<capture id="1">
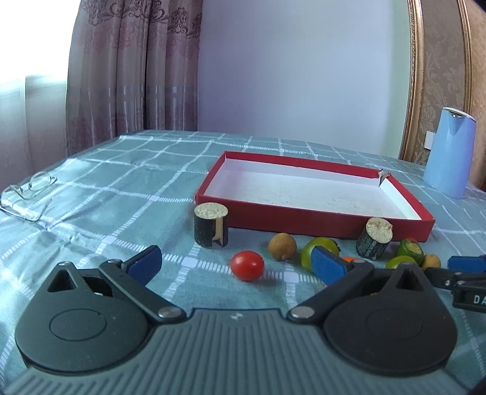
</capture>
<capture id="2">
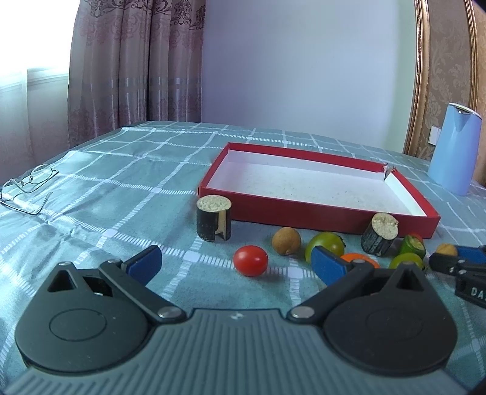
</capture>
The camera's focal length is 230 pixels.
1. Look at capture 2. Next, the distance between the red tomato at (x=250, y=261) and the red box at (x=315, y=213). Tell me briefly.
About 9.4 centimetres.
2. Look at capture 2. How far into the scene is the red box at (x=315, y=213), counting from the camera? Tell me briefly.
Roughly 22.2 centimetres.
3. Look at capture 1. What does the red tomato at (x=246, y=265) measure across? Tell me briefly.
Looks like 2.8 centimetres.
